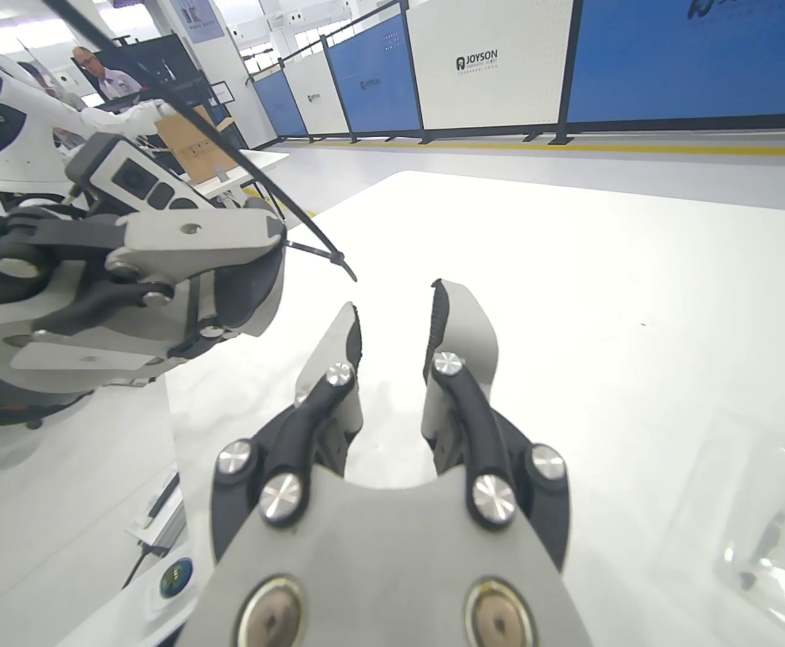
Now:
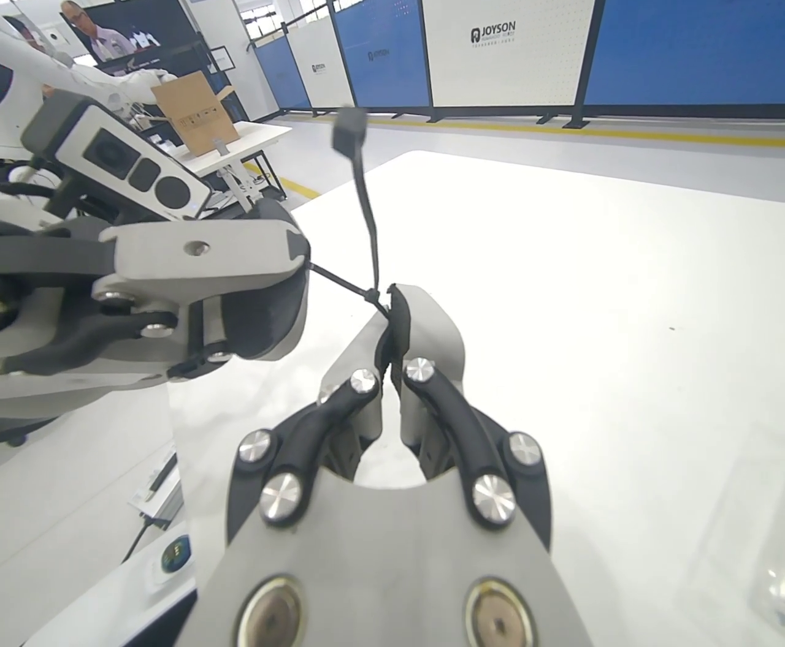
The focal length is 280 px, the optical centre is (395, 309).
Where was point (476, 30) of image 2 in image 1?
[461, 59]
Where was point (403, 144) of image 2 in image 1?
[396, 165]
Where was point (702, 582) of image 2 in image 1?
[673, 554]
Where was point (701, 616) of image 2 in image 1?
[673, 587]
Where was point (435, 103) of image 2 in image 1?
[426, 126]
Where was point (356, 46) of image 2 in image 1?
[349, 77]
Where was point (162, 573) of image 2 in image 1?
[160, 599]
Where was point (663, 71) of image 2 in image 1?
[639, 89]
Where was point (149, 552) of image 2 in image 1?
[148, 577]
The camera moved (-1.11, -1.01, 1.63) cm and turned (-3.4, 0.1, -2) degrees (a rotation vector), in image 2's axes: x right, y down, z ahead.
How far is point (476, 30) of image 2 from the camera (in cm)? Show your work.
Match in image 1: (461, 59)
Lens distortion: small
Corrected for the turn = (461, 59) rotated by (3.4, -0.1, 2) degrees = (474, 30)
Disparity in x = 474 - 476 = -2 px, too small to triangulate
Depth by eye ≈ 208.3 cm
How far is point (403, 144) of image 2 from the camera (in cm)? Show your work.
Match in image 1: (396, 165)
Lens distortion: small
Corrected for the turn = (396, 165) rotated by (3.4, -0.1, 2) degrees = (401, 143)
Disparity in x = 401 - 403 = -2 px, too small to triangulate
Depth by eye ≈ 248.8 cm
